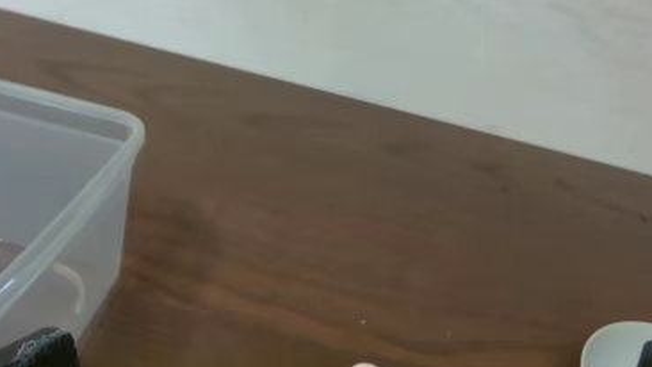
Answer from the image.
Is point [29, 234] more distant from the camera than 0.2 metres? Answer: yes
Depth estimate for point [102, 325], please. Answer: roughly 0.308 metres
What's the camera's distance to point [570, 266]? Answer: roughly 0.434 metres
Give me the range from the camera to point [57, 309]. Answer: roughly 0.277 metres
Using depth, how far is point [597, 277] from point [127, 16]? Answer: roughly 0.503 metres
